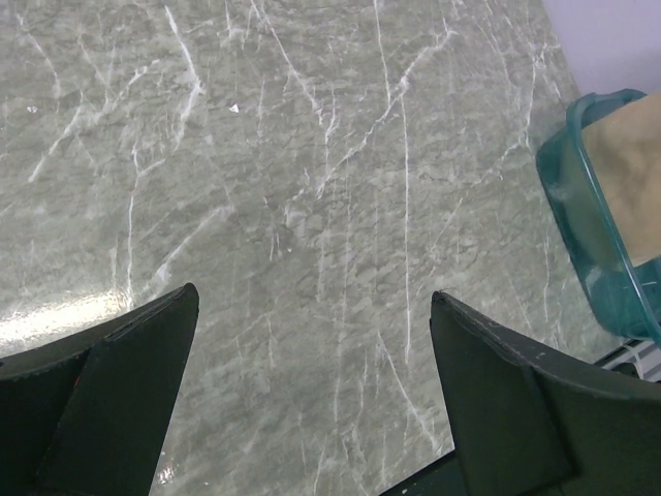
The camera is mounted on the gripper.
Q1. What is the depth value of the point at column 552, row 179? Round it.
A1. 57 centimeters

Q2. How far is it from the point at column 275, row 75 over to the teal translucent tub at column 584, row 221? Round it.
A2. 44 centimeters

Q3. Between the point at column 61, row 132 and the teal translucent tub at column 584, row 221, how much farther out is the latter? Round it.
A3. 19 centimeters

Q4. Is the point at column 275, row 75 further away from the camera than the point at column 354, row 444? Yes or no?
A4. yes

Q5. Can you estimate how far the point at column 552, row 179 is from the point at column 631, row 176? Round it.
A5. 9 centimeters

